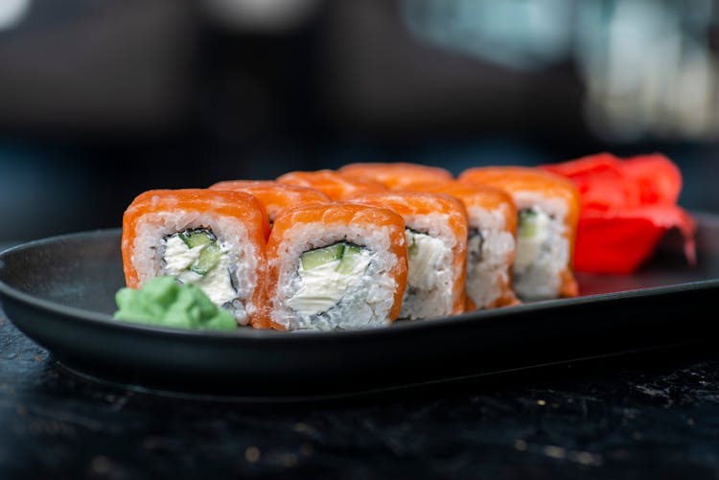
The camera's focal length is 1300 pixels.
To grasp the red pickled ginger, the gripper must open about 0.06 metres.
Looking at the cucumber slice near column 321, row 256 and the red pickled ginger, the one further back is the red pickled ginger.
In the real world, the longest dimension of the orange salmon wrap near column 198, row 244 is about 0.05 metres.
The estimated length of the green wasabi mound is 0.03 metres.
